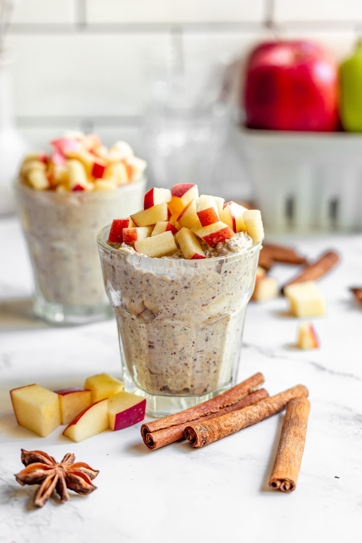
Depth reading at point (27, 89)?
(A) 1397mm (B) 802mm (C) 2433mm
B
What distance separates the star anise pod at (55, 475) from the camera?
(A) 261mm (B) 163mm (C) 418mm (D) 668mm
C
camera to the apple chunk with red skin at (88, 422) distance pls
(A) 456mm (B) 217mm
A
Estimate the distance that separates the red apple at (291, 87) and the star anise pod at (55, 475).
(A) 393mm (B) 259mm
A
